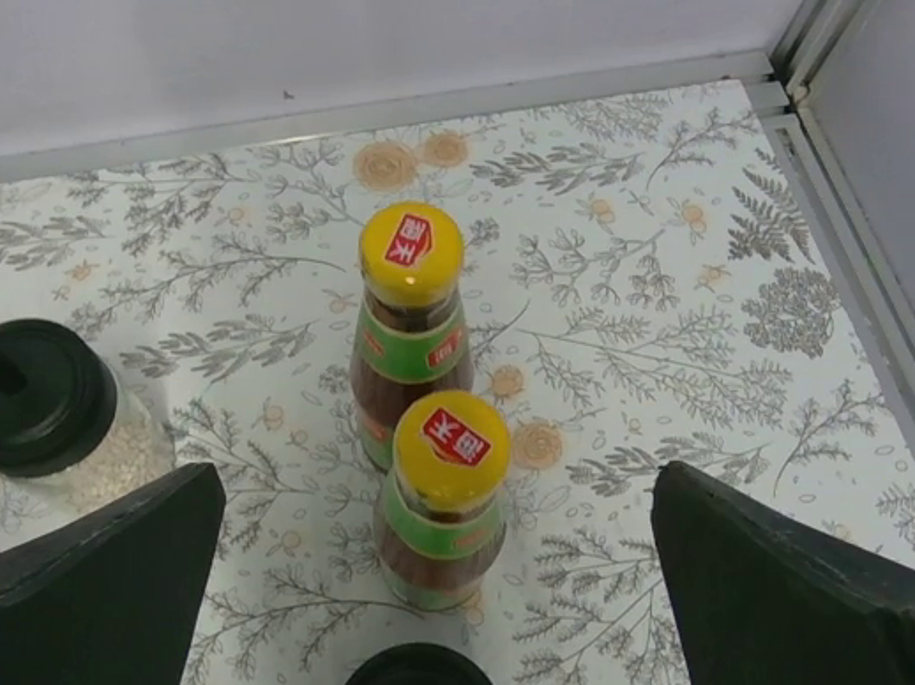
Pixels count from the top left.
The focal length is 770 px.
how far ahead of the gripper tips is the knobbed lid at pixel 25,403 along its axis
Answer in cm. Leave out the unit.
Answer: 10.2
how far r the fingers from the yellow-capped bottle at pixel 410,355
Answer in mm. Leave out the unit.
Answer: 124
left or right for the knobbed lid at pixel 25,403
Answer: left
